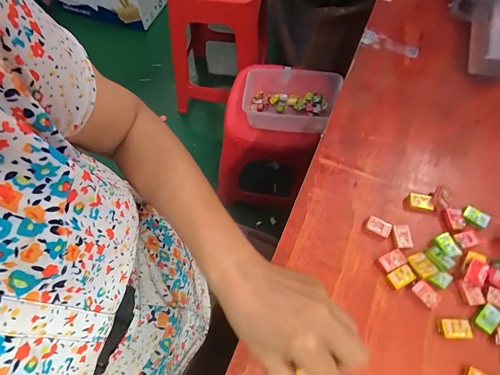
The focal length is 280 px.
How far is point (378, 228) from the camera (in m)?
0.317
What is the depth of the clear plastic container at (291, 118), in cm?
74.1
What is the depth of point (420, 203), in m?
0.324
